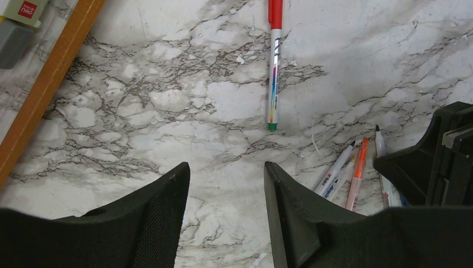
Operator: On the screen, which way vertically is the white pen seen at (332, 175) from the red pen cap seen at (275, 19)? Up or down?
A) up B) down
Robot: B) down
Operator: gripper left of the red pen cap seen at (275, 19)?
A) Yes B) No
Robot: A) Yes
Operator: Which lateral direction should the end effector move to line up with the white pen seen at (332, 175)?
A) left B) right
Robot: B) right
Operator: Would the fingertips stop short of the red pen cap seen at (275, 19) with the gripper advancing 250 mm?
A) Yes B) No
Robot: B) No
